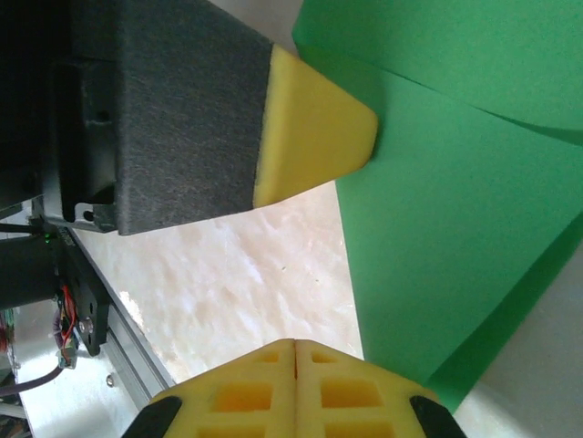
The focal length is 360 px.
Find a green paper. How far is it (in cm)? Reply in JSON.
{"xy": [465, 195], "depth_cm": 8.9}
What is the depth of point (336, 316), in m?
0.124
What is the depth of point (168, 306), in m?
0.213
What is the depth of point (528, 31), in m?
0.076
